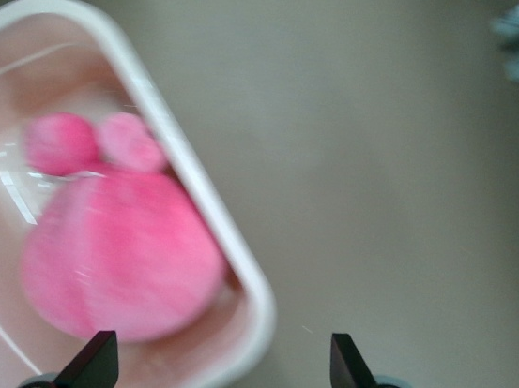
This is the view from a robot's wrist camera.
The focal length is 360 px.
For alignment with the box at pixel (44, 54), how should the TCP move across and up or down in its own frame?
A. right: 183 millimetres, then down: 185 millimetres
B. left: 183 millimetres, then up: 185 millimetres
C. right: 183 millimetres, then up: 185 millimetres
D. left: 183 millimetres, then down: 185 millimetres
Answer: B. left: 183 millimetres, then up: 185 millimetres
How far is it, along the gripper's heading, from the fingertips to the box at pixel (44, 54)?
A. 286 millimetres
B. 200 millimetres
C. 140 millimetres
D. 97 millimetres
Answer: B. 200 millimetres
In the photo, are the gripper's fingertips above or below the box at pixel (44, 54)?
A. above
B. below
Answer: B. below
